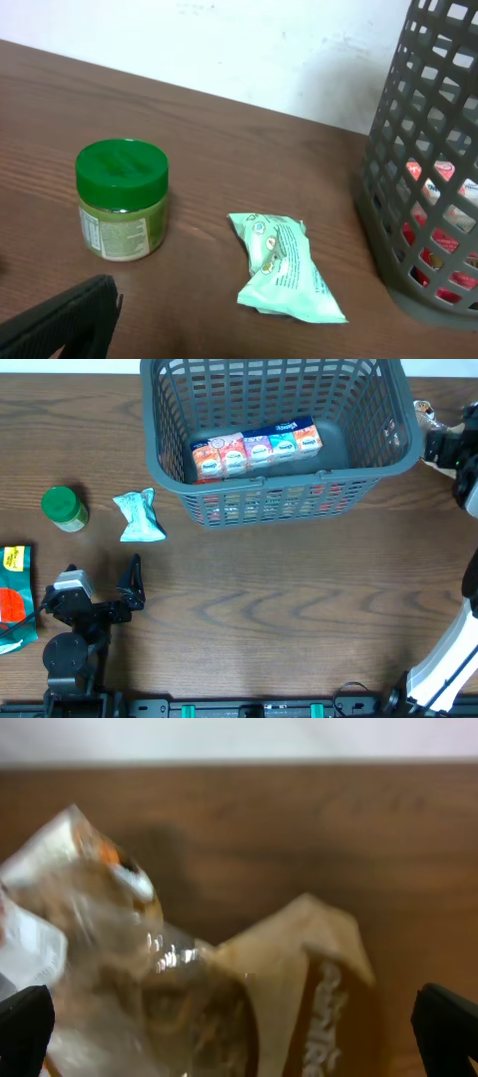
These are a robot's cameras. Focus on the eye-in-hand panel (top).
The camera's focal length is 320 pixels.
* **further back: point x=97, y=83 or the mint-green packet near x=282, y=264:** point x=97, y=83
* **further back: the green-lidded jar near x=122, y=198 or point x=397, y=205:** point x=397, y=205
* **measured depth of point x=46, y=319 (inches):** 2.8
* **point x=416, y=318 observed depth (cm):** 27.8
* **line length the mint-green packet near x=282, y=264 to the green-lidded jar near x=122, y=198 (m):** 0.127
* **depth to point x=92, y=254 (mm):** 283
